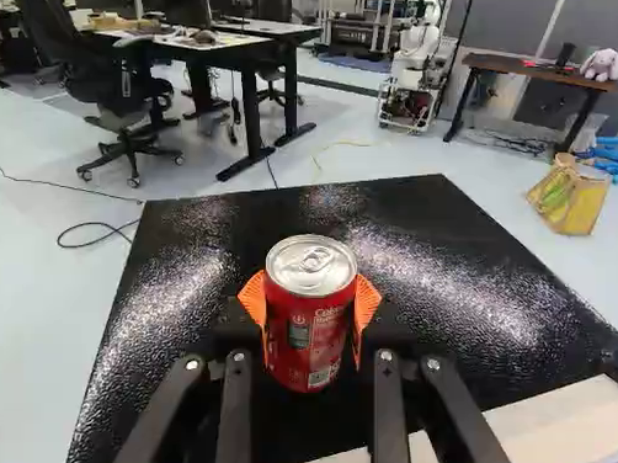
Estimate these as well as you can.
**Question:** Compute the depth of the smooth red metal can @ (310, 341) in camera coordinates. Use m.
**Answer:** 0.13m

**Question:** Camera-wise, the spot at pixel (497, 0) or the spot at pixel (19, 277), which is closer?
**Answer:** the spot at pixel (19, 277)

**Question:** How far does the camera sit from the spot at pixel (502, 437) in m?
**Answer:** 0.20m

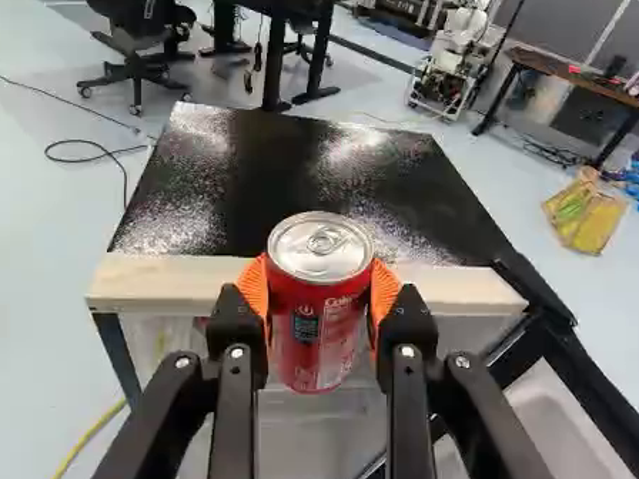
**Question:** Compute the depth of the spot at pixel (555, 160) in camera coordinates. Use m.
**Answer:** 2.74m

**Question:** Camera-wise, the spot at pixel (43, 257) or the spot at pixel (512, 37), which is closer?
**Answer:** the spot at pixel (43, 257)

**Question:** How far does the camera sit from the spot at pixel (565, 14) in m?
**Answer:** 2.51m

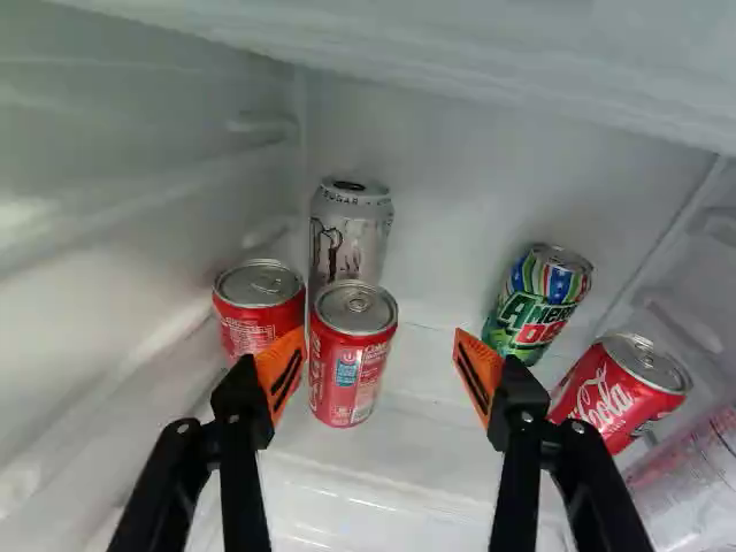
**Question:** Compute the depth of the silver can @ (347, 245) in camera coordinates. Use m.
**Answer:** 0.20m

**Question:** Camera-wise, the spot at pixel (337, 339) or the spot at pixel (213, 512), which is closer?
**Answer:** the spot at pixel (337, 339)

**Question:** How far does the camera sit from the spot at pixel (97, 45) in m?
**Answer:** 0.09m

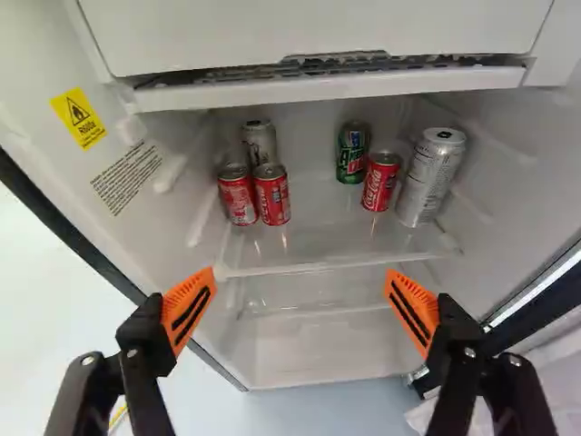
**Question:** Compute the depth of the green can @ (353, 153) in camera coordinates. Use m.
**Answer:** 0.44m

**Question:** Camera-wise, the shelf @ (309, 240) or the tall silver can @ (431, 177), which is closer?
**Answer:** the tall silver can

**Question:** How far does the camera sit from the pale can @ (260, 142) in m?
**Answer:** 0.38m

